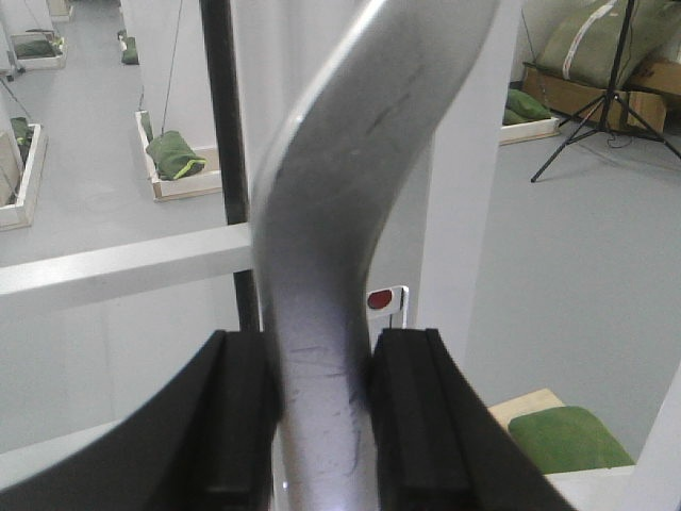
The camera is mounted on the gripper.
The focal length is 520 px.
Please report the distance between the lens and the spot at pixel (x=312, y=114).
81 mm

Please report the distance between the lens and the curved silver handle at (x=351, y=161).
85 mm

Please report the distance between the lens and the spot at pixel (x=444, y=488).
70 mm

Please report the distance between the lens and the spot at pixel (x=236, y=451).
79 mm

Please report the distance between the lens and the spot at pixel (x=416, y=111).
86 mm

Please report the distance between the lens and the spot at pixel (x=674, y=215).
2121 mm

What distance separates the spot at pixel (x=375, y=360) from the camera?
103 mm

